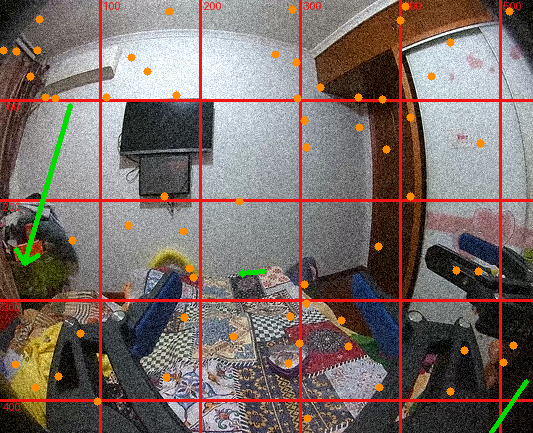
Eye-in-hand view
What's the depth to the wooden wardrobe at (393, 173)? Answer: I'd say 171 centimetres.
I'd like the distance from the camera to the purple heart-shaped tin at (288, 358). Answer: Approximately 39 centimetres.
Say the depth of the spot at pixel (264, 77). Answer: I'd estimate 159 centimetres.
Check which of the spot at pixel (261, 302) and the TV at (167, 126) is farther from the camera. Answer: That's the TV at (167, 126).
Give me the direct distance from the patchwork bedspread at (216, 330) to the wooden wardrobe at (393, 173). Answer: Somewhere around 198 centimetres.
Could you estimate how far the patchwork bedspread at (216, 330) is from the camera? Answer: About 50 centimetres.
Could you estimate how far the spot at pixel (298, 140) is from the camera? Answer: The camera is 177 centimetres from the spot at pixel (298, 140).
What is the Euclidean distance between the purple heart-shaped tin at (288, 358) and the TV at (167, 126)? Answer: Looks like 155 centimetres.
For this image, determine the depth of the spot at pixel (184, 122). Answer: 133 centimetres or so.
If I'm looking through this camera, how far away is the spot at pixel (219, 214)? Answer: That's 159 centimetres.
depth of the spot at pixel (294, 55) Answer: 167 centimetres, roughly.
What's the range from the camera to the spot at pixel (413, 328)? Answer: Somewhere near 6 centimetres.
